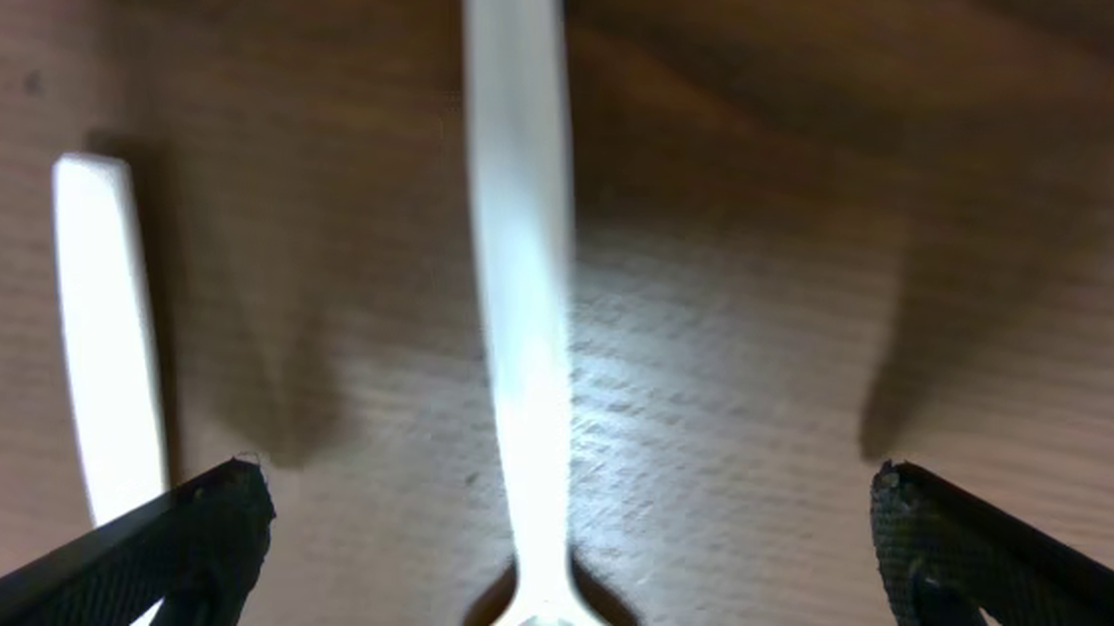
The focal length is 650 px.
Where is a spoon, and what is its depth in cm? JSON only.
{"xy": [515, 76], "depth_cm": 7.4}
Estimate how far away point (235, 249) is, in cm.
8.7
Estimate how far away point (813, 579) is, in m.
0.115
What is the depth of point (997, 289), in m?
0.089
